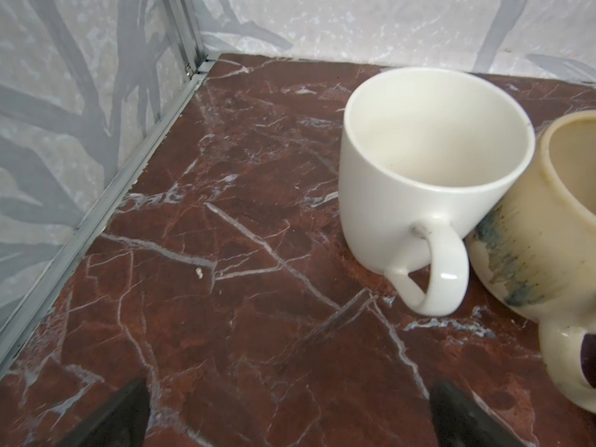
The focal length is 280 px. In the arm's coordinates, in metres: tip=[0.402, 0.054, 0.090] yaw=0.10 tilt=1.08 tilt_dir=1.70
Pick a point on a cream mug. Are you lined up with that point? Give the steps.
Cream mug: pixel (580, 249)
Spot straight below the gripper: (299, 418)
Gap right in the picture ≈ 0.123 m
Gap up in the picture ≈ 0.049 m
Picture right, in the arm's axes = (cos(yaw), sin(yaw)) = (cos(0.10), sin(0.10)) = (0.995, 0.100)
Picture up, in the arm's axes = (-sin(yaw), cos(yaw)) = (-0.100, 0.995)
Move = gap right × picture right + gap up × picture up = 0.123 × (0.995, 0.100) + 0.049 × (-0.100, 0.995) = (0.117, 0.061) m
Goal = tip + move = (0.402, 0.054) + (0.117, 0.061) = (0.519, 0.115) m
Length of the move = √(0.117² + 0.061²) = 0.132 m
Lined up (within 0.02 m)? 0.132 ≥ 0.02, so no
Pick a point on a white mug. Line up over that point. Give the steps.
White mug: pixel (439, 138)
Spot straight below the gripper: (299, 418)
Gap right in the picture ≈ 0.090 m
Gap up in the picture ≈ 0.128 m
Picture right, in the arm's axes = (cos(yaw), sin(yaw)) = (cos(0.10), sin(0.10)) = (0.995, 0.100)
Picture up, in the arm's axes = (-sin(yaw), cos(yaw)) = (-0.100, 0.995)
Move = gap right × picture right + gap up × picture up = 0.090 × (0.995, 0.100) + 0.128 × (-0.100, 0.995) = (0.077, 0.136) m
Goal = tip + move = (0.402, 0.054) + (0.077, 0.136) = (0.479, 0.190) m
Length of the move = √(0.077² + 0.136²) = 0.156 m
Lined up before the move (within 0.02 m)? 0.156 ≥ 0.02, so no
